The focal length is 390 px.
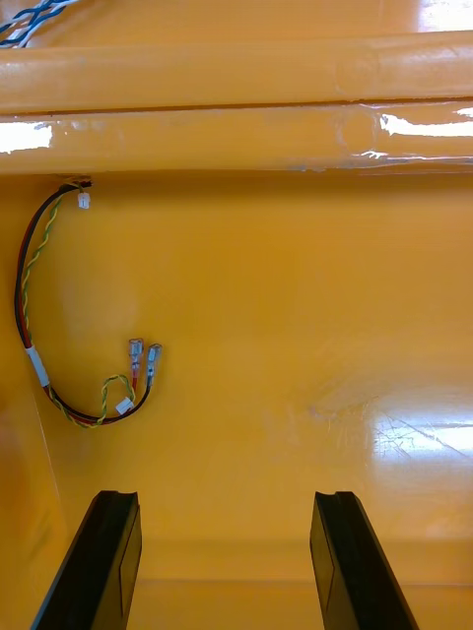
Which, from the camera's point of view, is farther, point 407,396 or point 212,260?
point 407,396

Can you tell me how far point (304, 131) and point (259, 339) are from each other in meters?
0.114

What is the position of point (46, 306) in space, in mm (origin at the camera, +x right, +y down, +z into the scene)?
(-92, -4, 197)

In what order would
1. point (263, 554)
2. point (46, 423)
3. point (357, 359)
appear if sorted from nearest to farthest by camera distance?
point (357, 359)
point (46, 423)
point (263, 554)

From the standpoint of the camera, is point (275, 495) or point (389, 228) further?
point (275, 495)

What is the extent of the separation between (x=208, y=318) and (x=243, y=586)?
20.0 cm

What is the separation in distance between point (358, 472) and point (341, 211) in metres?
0.154

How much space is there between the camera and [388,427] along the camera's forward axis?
218 mm

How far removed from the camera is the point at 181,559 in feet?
0.859

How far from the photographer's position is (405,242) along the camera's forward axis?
0.181m

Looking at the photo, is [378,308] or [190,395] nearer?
[378,308]

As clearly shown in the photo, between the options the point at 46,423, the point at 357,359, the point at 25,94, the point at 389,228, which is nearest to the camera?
the point at 25,94

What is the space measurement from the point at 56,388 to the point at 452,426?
222 millimetres

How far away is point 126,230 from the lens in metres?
0.182

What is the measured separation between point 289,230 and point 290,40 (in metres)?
0.088

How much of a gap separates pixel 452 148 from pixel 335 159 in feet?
0.105

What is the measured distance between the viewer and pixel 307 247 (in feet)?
0.600

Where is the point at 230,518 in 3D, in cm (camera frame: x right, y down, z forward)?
(0.1, 13.0, 24.6)

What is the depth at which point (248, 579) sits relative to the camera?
26.6cm

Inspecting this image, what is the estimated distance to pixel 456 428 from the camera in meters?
0.217

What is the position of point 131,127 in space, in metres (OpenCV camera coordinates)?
(-0.027, -0.052, 0.107)

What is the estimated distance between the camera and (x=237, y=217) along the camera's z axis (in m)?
0.179

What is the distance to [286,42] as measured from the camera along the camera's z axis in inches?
3.91
